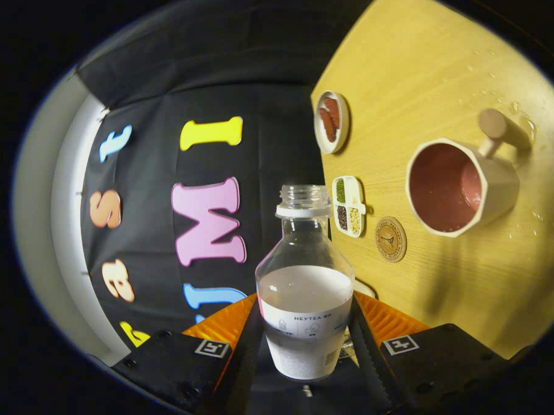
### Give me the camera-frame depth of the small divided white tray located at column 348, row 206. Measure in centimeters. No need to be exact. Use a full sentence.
The distance from the camera to the small divided white tray located at column 348, row 206 is 48 centimeters.

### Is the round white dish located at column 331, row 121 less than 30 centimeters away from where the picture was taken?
No

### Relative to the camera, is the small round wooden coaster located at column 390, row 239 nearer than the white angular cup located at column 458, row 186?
No

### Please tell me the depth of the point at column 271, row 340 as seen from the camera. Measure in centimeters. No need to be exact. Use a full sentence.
The estimated depth of the point at column 271, row 340 from the camera is 11 centimeters.

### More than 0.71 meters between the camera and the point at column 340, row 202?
No

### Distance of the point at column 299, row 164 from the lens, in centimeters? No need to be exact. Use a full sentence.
The point at column 299, row 164 is at a depth of 77 centimeters.

